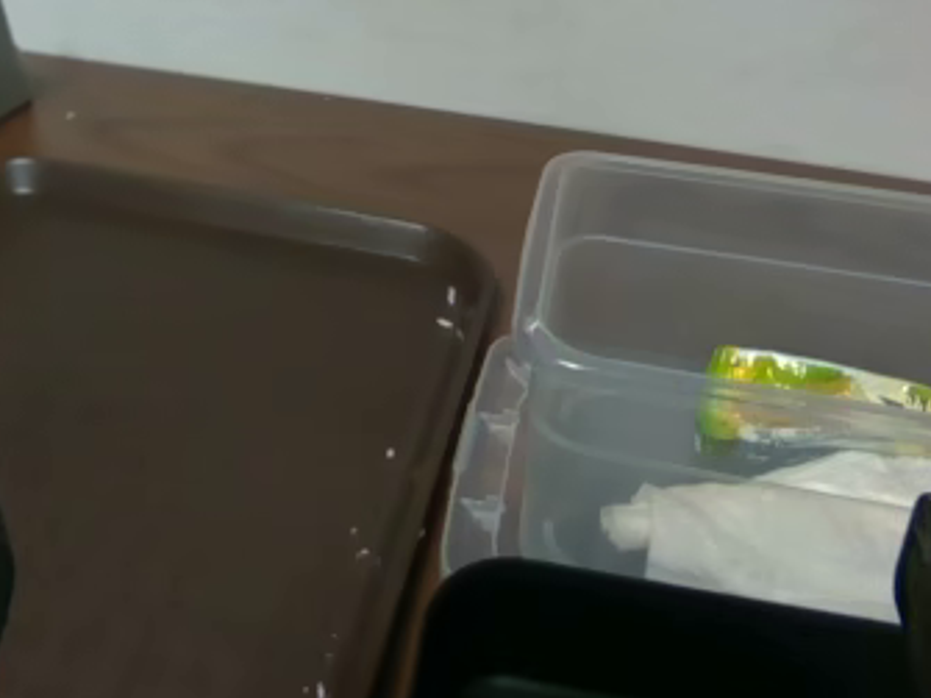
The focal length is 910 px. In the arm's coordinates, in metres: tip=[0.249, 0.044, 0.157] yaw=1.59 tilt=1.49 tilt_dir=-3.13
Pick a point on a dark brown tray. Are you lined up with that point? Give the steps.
Dark brown tray: pixel (157, 354)
Spot straight below the gripper: below the image
Offset right in the image ~ -0.116 m
Offset up in the image ~ 0.238 m
Image right, in the arm's axes = (cos(yaw), sin(yaw)) = (cos(1.59), sin(1.59)) = (-0.019, 1.000)
Image up, in the arm's axes = (-sin(yaw), cos(yaw)) = (-1.000, -0.019)
Move = offset right * image right + offset up * image up = -0.116 * (-0.019, 1.000) + 0.238 * (-1.000, -0.019) = (-0.236, -0.121) m
Target = tip + move = (0.249, 0.044) + (-0.236, -0.121) = (0.013, -0.077) m
Length of the move = sqrt((-0.236)**2 + (-0.121)**2) = 0.265 m
Lined up (within 0.02 m)? 0.265 >= 0.02, so no
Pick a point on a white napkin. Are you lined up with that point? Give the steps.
White napkin: pixel (773, 540)
Spot straight below the gripper: below the image
Offset right in the image ~ 0.107 m
Offset up in the image ~ 0.135 m
Image right, in the arm's axes = (cos(yaw), sin(yaw)) = (cos(1.59), sin(1.59)) = (-0.019, 1.000)
Image up, in the arm's axes = (-sin(yaw), cos(yaw)) = (-1.000, -0.019)
Move = offset right * image right + offset up * image up = 0.107 * (-0.019, 1.000) + 0.135 * (-1.000, -0.019) = (-0.137, 0.104) m
Target = tip + move = (0.249, 0.044) + (-0.137, 0.104) = (0.112, 0.148) m
Length of the move = sqrt((-0.137)**2 + 0.104**2) = 0.172 m
Lined up (within 0.02 m)? 0.172 >= 0.02, so no
